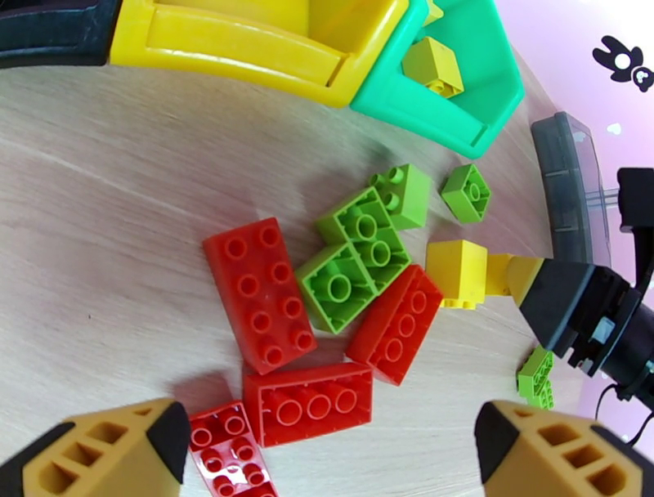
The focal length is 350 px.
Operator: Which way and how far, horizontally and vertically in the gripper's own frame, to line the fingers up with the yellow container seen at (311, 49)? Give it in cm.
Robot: left 1.0 cm / up 10.5 cm
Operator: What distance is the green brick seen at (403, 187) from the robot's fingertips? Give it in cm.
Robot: 12.9 cm
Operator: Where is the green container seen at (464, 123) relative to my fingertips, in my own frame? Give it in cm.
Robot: right 8.7 cm / up 6.9 cm / forward 16.1 cm
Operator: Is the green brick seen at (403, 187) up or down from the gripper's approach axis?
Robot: up
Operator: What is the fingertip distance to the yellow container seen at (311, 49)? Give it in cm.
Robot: 14.9 cm
